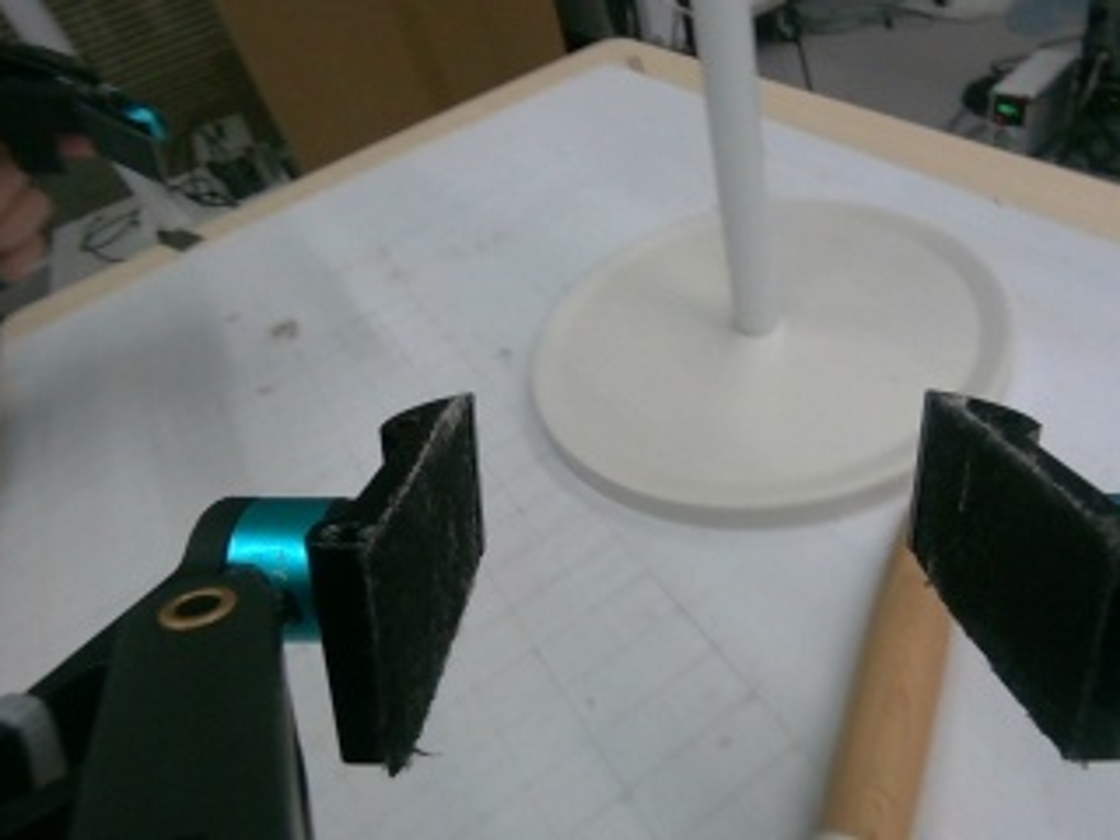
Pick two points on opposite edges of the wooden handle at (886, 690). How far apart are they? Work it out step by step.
Physical size ~ 2.0 cm
Edges: (857, 684), (935, 702)
Apparent size = sqrt((935 - 857)**2 + (702 - 684)**2) = 80 px
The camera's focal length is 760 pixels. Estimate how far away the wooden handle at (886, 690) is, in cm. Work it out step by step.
Depth = focal length * physical size / apparent size = 760 * 2.0 / 80 = 19.0 cm
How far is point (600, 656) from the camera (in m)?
0.25
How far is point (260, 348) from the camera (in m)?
0.44
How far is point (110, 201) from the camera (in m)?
2.31
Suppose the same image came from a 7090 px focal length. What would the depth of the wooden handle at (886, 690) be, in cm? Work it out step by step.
Depth = focal length * physical size / apparent size = 7090 * 2.0 / 80 = 177.2 cm
